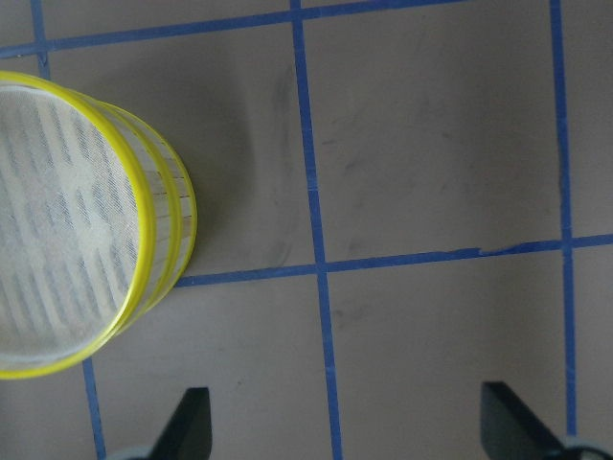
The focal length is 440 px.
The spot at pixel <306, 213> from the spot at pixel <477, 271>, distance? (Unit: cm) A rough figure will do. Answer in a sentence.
In the real scene, the spot at pixel <306, 213> and the spot at pixel <477, 271> are separated by 17 centimetres, point to point.
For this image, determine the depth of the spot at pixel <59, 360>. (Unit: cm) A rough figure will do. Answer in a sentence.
The camera sees the spot at pixel <59, 360> at a depth of 32 centimetres.
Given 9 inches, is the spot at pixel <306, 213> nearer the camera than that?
no
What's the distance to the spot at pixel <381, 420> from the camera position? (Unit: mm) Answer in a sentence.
The spot at pixel <381, 420> sits 444 millimetres from the camera.
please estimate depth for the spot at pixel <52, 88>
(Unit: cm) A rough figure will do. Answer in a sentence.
From the viewpoint of this photo, the spot at pixel <52, 88> is 30 centimetres away.
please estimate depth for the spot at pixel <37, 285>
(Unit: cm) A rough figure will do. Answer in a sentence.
The spot at pixel <37, 285> has a depth from the camera of 34 centimetres.
